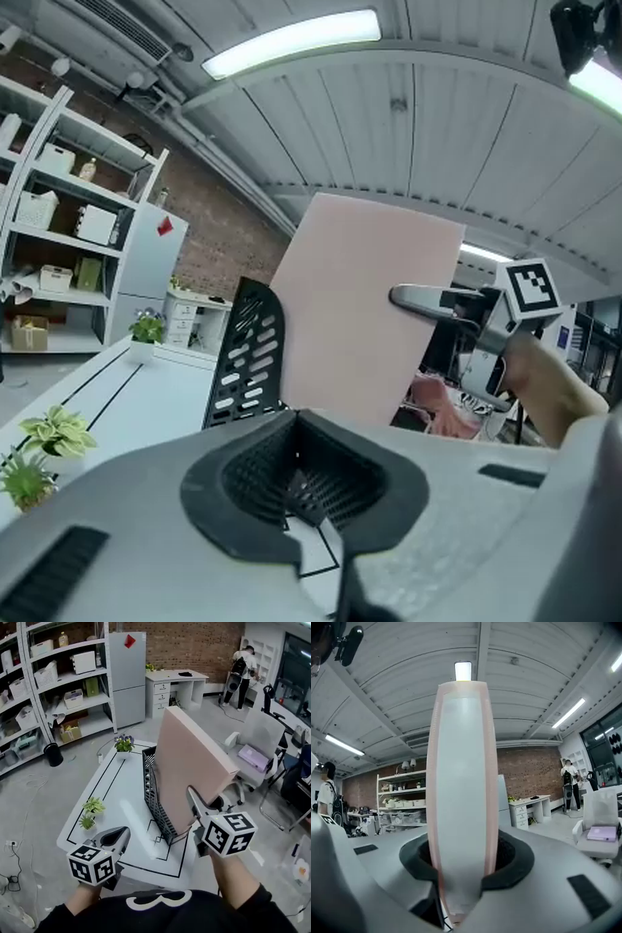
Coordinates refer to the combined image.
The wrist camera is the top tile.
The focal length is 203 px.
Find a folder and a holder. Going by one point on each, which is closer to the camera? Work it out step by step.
Folder: pixel (366, 313), depth ≈ 26.3 cm
Holder: pixel (242, 352), depth ≈ 30.9 cm
Compare the depths: 26.3 < 30.9
Closer: folder
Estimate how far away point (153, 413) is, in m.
0.344
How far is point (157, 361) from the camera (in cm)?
55.0
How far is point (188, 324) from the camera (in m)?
2.447
